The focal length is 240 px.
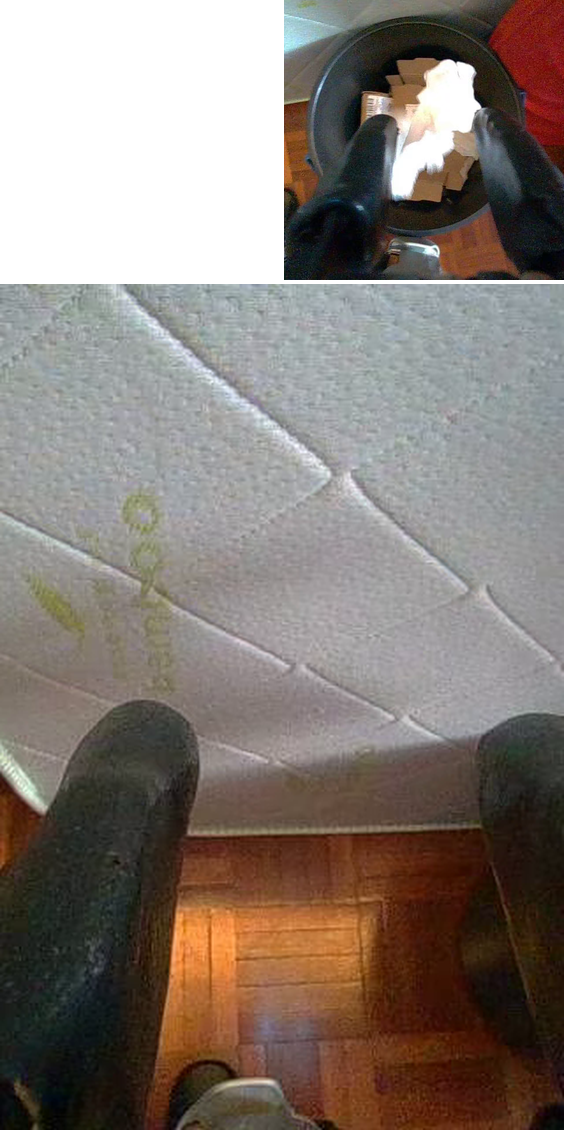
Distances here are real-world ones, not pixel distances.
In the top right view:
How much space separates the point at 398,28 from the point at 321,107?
0.16 metres

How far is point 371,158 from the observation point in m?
0.07

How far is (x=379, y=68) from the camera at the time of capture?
0.41m

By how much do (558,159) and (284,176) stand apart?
71.2 centimetres

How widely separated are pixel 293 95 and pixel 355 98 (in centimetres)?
22.0

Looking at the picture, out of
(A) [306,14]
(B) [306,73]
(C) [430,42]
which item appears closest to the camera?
(A) [306,14]

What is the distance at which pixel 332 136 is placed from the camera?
0.39 m

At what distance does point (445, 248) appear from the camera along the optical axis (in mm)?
589

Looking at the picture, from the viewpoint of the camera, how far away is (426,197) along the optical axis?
41.4 centimetres

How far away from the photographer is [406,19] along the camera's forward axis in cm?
32.3

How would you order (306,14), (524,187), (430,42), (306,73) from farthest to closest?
1. (306,73)
2. (430,42)
3. (306,14)
4. (524,187)

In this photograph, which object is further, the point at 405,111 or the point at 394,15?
the point at 405,111

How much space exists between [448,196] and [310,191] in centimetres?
38.5

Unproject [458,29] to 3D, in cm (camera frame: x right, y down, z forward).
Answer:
(4.8, -15.7, 32.7)

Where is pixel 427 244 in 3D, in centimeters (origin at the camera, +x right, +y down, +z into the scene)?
(0.4, 13.2, 29.5)

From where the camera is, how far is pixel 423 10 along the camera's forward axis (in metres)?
0.32

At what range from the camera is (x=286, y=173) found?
0.60 meters

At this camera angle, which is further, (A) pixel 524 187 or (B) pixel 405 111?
(B) pixel 405 111

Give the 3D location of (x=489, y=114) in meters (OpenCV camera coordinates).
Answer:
(0.024, -0.010, 0.086)

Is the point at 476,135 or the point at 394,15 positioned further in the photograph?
the point at 394,15

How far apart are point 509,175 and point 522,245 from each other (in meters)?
0.02

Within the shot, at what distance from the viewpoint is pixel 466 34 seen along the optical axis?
327mm

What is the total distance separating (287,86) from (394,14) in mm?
304
